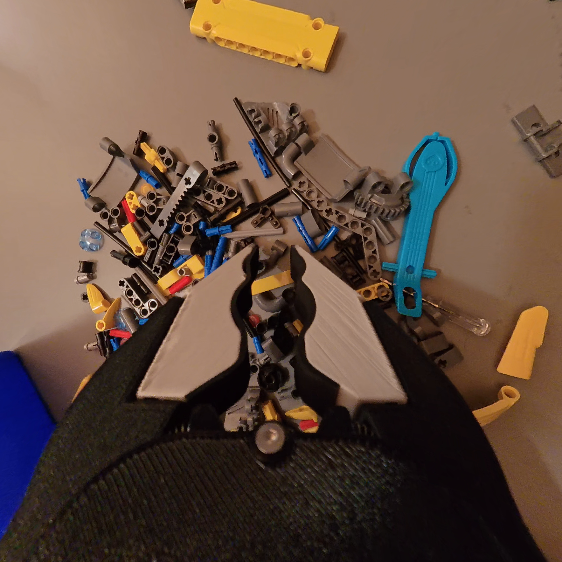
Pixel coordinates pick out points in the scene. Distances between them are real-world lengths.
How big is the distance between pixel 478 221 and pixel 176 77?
0.669ft

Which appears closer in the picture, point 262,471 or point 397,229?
point 262,471

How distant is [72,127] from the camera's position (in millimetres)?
173

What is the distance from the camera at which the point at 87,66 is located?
6.67 inches

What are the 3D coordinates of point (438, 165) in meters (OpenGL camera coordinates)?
(0.083, 0.062, -0.137)

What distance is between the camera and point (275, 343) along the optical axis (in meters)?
0.15

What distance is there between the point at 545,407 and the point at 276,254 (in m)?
0.17

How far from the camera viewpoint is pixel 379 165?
14.9 centimetres

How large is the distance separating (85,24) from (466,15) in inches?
9.42

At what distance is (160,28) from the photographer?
0.16 meters

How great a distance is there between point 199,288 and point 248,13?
0.17m

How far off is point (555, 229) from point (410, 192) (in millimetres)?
78

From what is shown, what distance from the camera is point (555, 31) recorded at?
0.440 ft

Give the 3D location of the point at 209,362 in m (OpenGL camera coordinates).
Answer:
(-0.020, -0.023, -0.072)

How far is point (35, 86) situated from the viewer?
0.17m

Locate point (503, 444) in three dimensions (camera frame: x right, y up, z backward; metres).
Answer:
(0.123, -0.090, -0.147)

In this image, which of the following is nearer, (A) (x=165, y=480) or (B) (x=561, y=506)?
(A) (x=165, y=480)

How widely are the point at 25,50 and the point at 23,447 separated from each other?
271mm

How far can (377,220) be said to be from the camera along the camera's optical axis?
14.3cm

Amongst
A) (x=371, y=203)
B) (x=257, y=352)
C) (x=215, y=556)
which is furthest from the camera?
(x=257, y=352)

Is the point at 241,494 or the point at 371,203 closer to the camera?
the point at 241,494

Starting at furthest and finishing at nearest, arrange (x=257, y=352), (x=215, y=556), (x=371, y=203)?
(x=257, y=352)
(x=371, y=203)
(x=215, y=556)

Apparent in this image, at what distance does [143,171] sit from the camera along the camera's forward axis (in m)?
0.16
